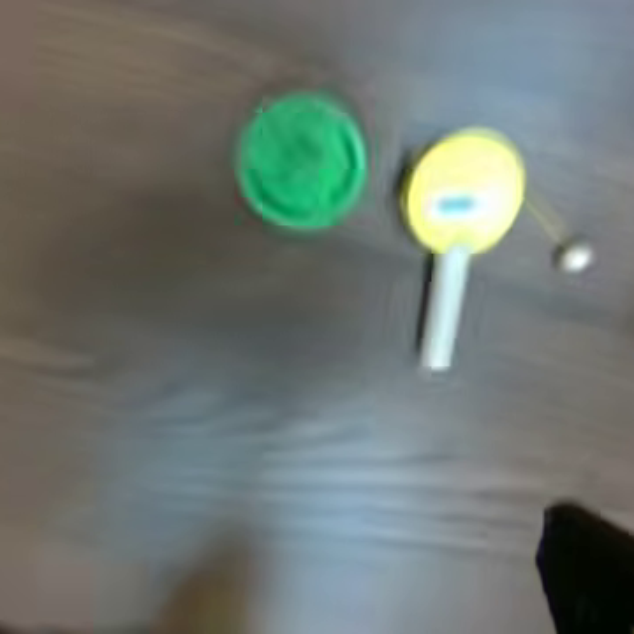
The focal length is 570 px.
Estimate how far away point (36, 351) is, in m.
0.310
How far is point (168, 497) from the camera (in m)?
0.327
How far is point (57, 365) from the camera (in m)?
0.311
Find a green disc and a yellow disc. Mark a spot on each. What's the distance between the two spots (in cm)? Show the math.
Green disc: at (300, 159), depth: about 24.1 cm
Yellow disc: at (462, 191), depth: about 24.4 cm
Difference across the image: about 7.0 cm
Depth difference = 24.4 - 24.1 = 0.3 cm
Straight-line distance = sqrt(difference across the image^2 + depth difference^2) = sqrt(7.0^2 + 0.3^2) = 7.0 cm
